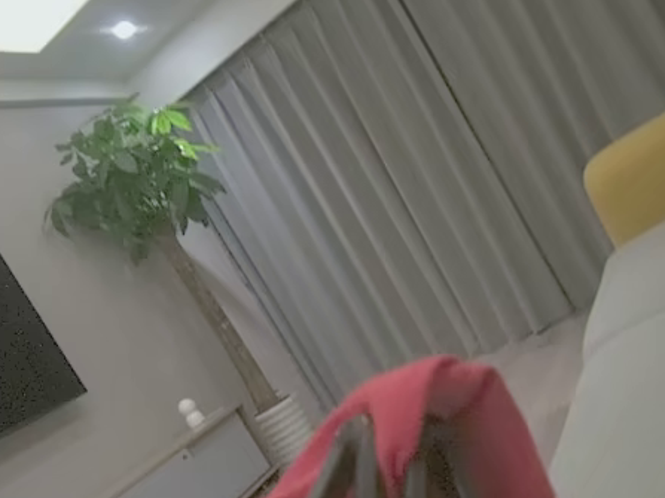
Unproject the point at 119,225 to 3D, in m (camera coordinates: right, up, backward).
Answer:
(-1.026, 0.102, -3.706)

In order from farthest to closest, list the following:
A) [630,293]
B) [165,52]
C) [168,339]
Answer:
1. [165,52]
2. [168,339]
3. [630,293]

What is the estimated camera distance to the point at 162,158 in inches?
144.98

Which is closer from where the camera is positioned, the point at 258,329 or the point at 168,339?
the point at 168,339

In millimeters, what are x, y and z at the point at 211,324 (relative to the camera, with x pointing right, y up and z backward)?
(-618, -395, -3814)

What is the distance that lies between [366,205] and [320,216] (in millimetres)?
286

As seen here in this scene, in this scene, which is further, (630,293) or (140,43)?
(140,43)

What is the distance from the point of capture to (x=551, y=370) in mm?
2934

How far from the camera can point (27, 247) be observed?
332.6 centimetres

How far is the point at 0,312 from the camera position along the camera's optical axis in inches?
116.41

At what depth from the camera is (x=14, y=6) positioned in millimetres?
3492

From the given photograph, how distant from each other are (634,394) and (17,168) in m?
3.14

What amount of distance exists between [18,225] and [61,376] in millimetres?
758

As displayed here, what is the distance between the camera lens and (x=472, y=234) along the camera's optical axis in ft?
12.75

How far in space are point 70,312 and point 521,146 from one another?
7.431 ft

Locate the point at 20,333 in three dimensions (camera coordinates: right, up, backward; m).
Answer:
(-1.235, -0.342, -2.976)

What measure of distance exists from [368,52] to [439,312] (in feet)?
4.57

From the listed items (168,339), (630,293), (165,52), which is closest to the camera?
(630,293)

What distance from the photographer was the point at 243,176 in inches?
170.35

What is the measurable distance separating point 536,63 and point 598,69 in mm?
291

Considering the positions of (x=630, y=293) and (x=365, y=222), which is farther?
(x=365, y=222)

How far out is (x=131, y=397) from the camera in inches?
129.10

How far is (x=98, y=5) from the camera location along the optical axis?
368.5cm
